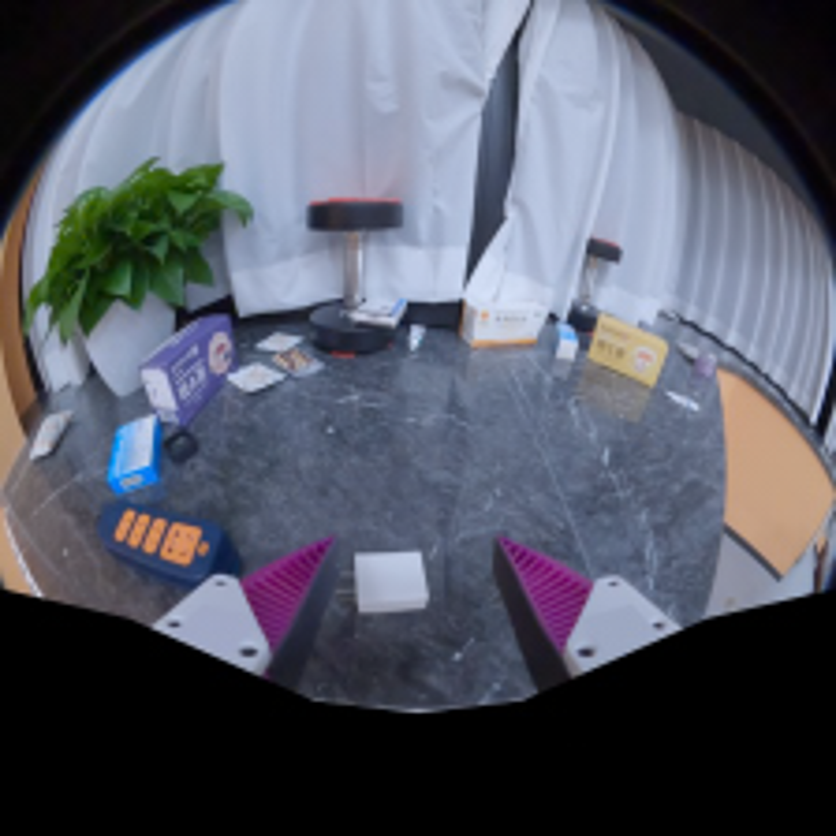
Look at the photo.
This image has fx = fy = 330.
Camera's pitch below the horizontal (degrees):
37
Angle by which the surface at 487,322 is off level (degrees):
82
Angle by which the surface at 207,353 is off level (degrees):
87
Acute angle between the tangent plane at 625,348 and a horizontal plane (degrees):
80
